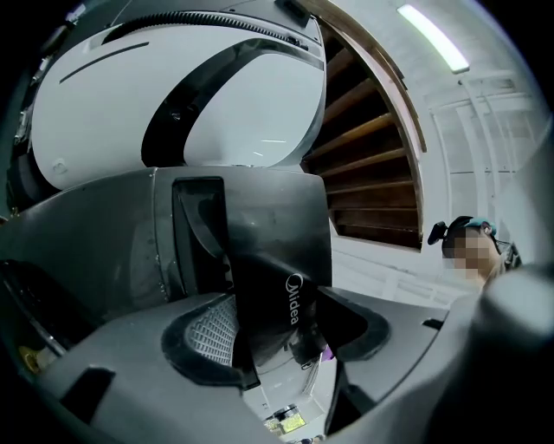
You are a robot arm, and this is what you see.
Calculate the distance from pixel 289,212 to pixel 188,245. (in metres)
0.080 m
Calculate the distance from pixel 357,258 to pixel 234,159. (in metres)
2.005 m
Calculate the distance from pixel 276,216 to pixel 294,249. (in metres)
0.029 m
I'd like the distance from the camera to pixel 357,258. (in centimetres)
168.8 cm
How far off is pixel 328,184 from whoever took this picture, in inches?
61.6 in
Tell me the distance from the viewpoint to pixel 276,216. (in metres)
0.097 m
